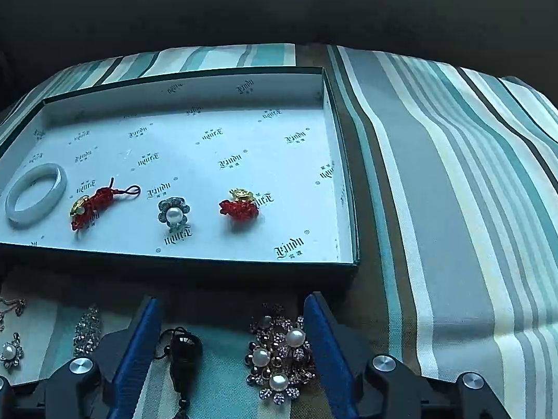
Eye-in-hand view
**Question:** Which half, top or bottom, does the striped cloth at (502, 239) occupy after the frame is given a three-quarter turn clockwise?
**Answer:** top

**Question:** If something struck the striped cloth at (502, 239) on its right as seen in the photo, would the striped cloth at (502, 239) move toward the edge or the middle of the frame?
**Answer:** the middle

